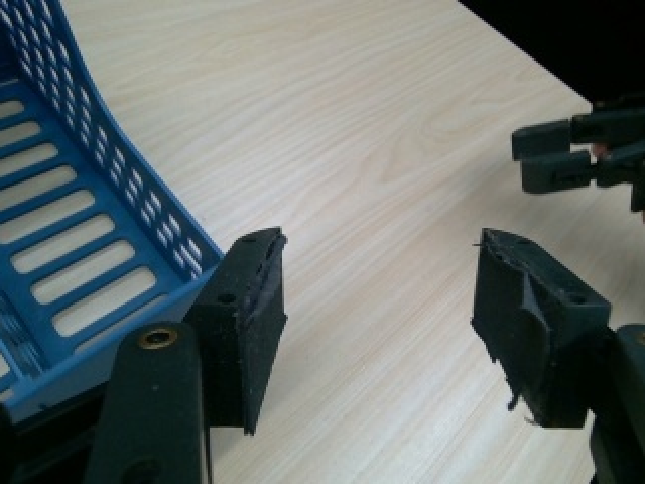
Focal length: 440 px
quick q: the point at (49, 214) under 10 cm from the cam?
No
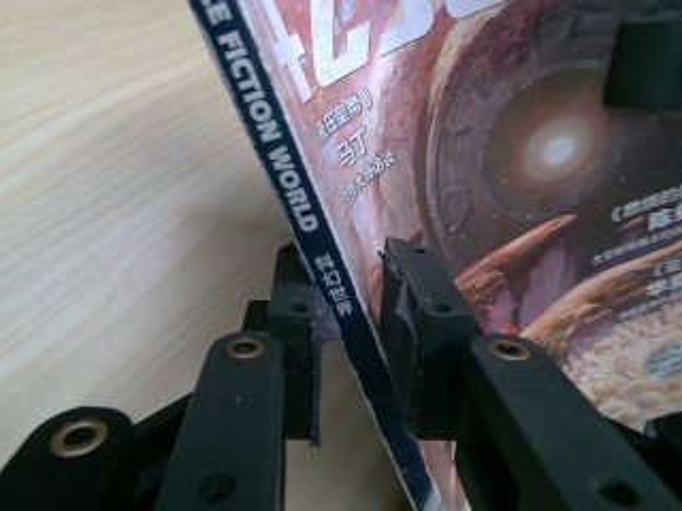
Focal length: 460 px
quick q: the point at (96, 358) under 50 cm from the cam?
Yes
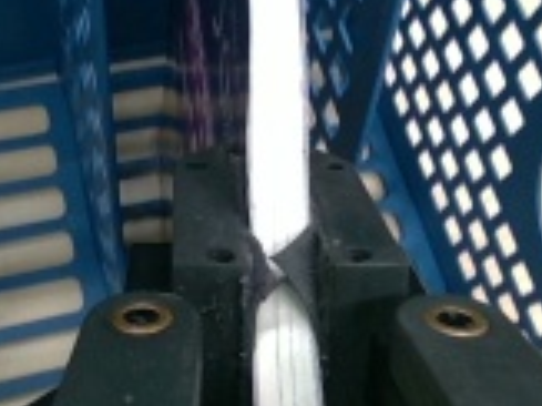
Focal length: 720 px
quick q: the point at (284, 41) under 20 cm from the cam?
Yes
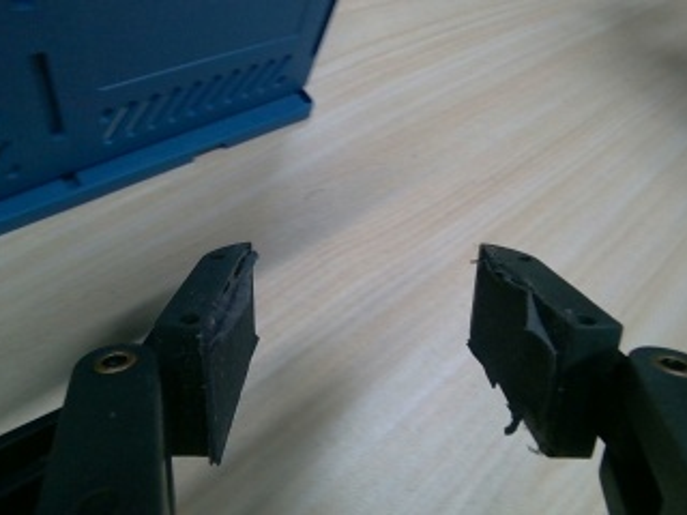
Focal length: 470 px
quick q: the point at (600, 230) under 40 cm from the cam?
Yes
